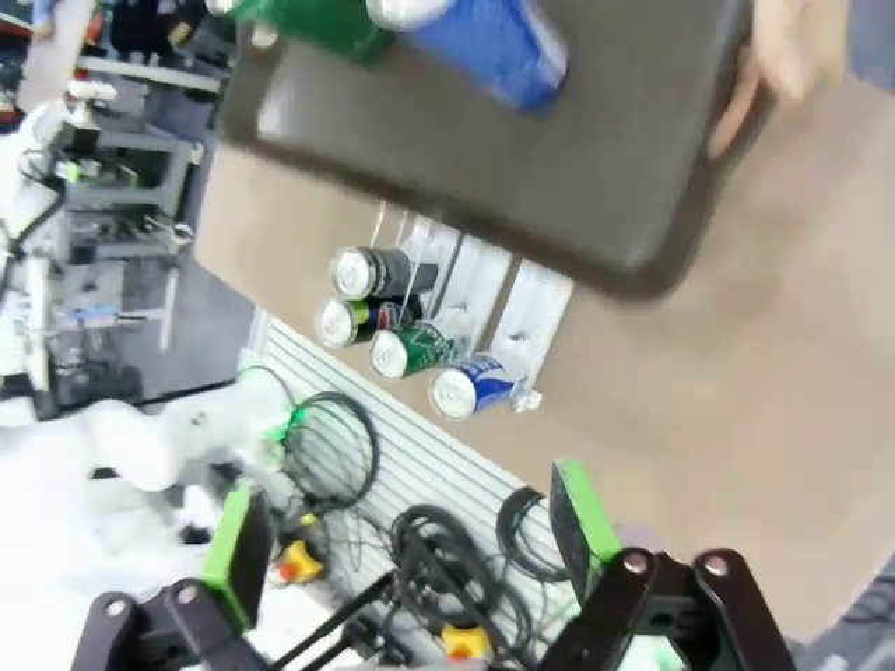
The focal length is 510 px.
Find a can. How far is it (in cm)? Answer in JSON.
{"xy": [361, 271], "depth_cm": 51.0}
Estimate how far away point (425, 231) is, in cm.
62.3
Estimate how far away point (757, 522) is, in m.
0.470
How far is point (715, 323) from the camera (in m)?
0.475
